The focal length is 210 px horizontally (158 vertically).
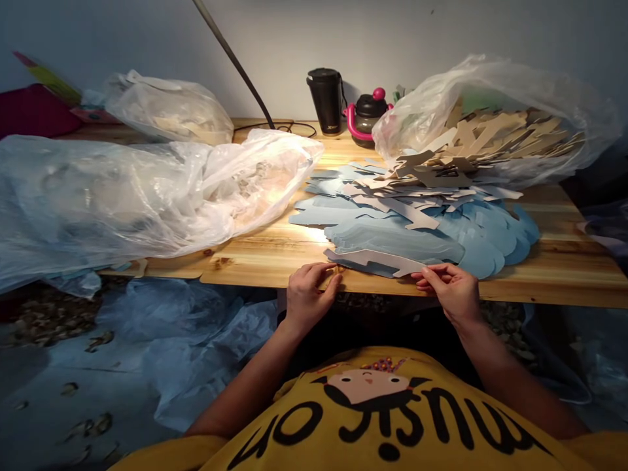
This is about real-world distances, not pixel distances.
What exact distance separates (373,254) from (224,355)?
0.886m

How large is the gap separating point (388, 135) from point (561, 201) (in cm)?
48.4

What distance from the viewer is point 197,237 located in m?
0.470

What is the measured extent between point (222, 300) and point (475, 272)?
900 mm

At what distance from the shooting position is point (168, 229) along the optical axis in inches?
16.81

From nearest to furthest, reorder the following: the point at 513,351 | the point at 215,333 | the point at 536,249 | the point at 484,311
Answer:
the point at 536,249, the point at 513,351, the point at 484,311, the point at 215,333

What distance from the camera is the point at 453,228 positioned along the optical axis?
341 millimetres

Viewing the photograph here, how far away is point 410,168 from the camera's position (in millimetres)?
329

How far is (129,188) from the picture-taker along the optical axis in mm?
409

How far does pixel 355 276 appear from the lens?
37.0cm

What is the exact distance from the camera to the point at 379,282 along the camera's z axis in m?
0.358

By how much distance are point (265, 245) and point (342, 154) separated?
1.436ft

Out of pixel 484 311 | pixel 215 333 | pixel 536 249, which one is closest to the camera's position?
pixel 536 249

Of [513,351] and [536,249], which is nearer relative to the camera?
[536,249]

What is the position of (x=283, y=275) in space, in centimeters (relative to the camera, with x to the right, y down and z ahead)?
(-5.4, 9.8, 40.3)

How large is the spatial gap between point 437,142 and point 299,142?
0.332 metres

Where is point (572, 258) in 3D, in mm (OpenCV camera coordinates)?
(507, 63, 312)

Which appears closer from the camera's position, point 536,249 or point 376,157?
point 536,249

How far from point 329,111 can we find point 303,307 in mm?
690

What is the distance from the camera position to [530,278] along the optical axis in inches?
12.09

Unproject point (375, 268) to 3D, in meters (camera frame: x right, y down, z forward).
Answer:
(0.110, 0.080, 0.357)

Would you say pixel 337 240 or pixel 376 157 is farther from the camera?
pixel 376 157

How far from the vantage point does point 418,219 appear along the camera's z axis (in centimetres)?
34.8
